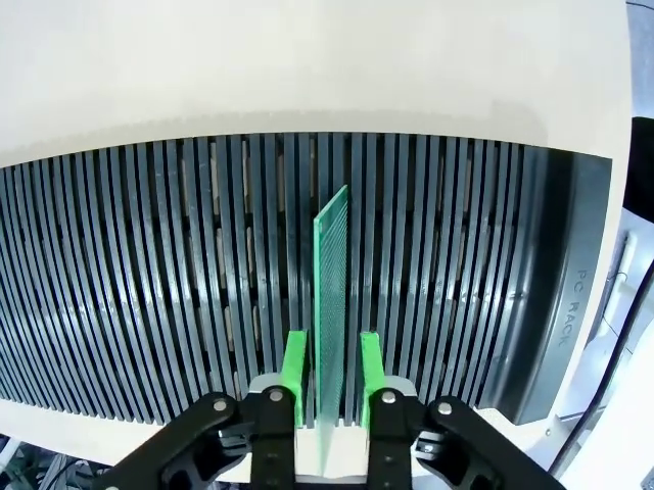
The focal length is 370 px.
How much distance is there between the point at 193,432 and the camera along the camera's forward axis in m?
0.084

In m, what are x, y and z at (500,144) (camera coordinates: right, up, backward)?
(0.090, 0.058, -0.169)

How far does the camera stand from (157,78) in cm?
16.5

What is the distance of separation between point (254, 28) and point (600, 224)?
0.214 meters

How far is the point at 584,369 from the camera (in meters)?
1.362

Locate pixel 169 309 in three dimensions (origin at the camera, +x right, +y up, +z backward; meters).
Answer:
(-0.087, -0.030, -0.187)

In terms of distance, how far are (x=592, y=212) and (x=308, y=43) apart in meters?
0.176

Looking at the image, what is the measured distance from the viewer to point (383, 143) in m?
0.167

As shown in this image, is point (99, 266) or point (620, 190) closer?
point (99, 266)

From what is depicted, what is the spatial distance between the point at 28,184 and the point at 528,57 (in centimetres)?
30.2

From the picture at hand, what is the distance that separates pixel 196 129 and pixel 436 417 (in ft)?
0.562

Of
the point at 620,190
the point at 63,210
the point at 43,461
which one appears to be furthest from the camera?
the point at 43,461

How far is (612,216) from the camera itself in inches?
8.31

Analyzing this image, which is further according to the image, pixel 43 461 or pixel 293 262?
pixel 43 461

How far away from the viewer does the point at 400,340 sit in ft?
0.670

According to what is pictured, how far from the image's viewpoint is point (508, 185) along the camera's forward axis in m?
0.177

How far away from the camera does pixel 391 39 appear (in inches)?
6.62

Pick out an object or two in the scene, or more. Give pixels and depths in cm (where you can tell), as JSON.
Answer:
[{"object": "pale-green BCB", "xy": [329, 277]}, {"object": "black ribbed rack", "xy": [154, 265], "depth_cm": 17.6}]
